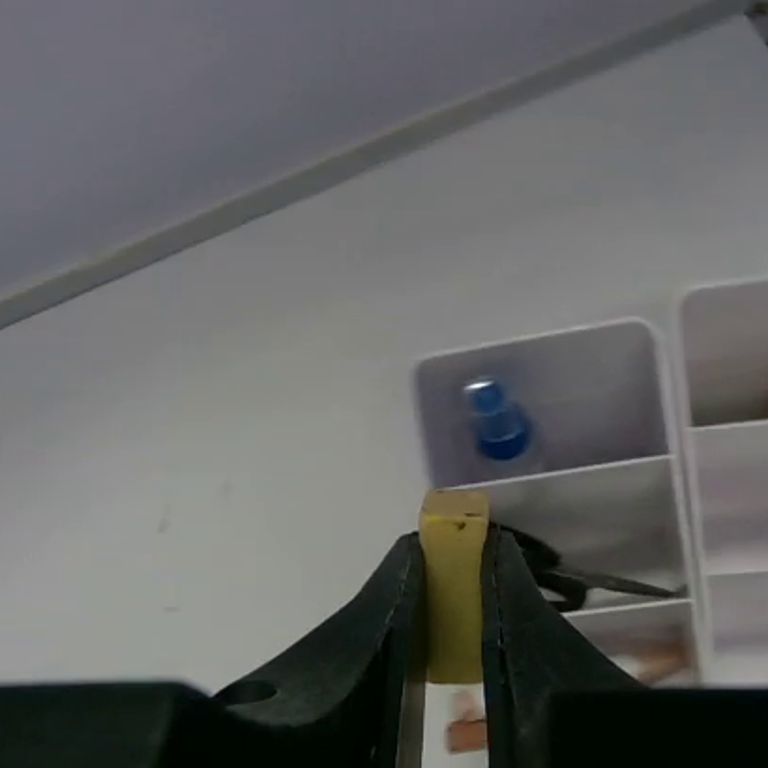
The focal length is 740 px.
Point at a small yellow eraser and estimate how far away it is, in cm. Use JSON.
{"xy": [454, 516], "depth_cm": 13.2}
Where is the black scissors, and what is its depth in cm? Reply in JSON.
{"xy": [559, 579], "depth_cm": 30.6}
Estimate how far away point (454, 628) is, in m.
0.129
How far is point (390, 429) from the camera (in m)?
0.425
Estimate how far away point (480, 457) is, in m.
0.299
